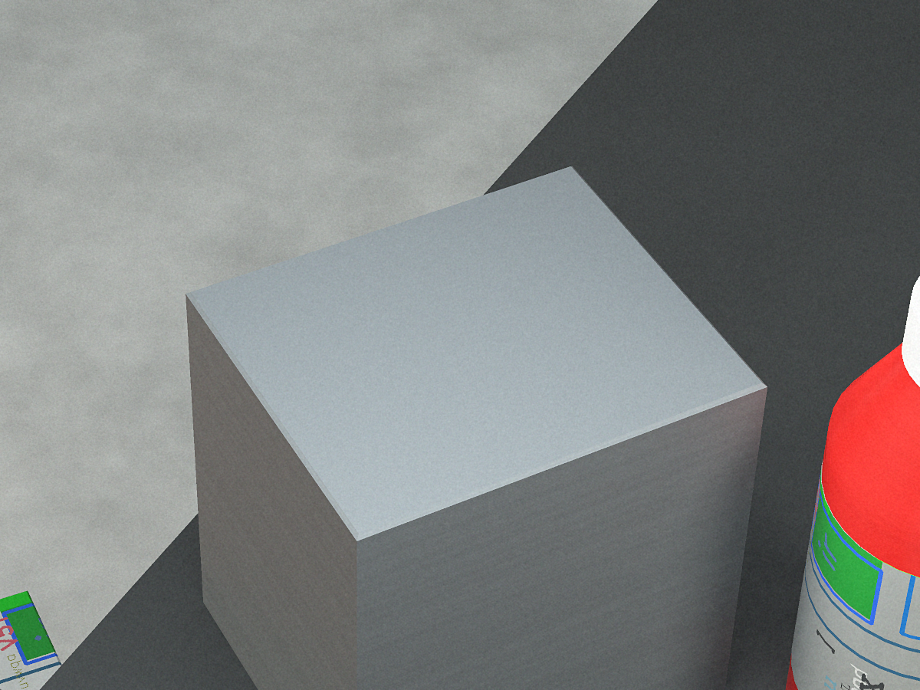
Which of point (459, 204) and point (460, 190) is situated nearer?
point (459, 204)

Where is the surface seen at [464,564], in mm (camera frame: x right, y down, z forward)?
(1, 41, 517)

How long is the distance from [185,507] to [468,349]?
0.781 metres

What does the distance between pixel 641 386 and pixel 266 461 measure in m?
0.073

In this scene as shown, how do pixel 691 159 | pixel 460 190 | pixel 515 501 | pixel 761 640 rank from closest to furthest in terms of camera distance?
pixel 515 501 → pixel 761 640 → pixel 691 159 → pixel 460 190

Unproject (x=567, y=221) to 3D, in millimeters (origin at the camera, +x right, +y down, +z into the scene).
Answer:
(22, -25, 561)

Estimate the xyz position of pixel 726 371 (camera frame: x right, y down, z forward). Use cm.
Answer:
(5.1, 0.5, 53.0)

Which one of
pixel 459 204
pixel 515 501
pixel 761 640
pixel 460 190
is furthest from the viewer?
pixel 460 190

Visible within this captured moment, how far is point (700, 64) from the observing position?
754 mm

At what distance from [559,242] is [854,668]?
103 mm

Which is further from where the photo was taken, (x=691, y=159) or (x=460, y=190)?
(x=460, y=190)

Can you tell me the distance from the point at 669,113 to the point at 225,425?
0.230 m

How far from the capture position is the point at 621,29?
1.582 metres

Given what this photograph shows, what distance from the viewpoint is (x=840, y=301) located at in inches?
26.95

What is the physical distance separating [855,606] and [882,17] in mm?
276

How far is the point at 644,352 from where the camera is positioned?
534 mm

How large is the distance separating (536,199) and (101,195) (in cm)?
92.1

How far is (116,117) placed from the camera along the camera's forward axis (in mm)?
1512

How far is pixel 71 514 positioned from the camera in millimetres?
1294

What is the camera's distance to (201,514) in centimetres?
58.5

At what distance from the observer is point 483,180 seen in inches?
58.28

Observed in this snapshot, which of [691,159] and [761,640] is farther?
[691,159]

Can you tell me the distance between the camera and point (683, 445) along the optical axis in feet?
1.729
